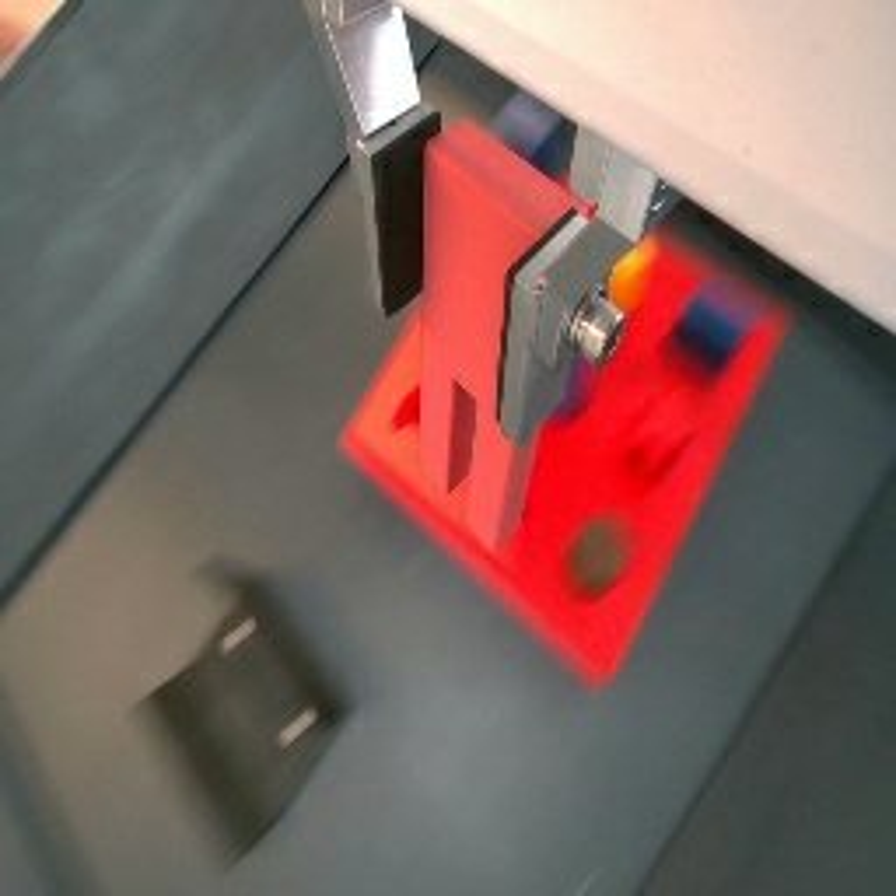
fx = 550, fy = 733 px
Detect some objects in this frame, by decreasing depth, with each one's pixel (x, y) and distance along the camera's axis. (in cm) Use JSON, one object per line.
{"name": "black plastic part", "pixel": [250, 719], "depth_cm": 42.9}
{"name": "blue block", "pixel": [526, 124], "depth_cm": 35.2}
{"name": "blue block", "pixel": [715, 320], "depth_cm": 34.3}
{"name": "red board", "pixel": [656, 428], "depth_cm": 33.3}
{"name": "brown round object", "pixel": [596, 558], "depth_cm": 32.3}
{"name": "black plastic part", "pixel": [397, 173], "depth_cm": 13.2}

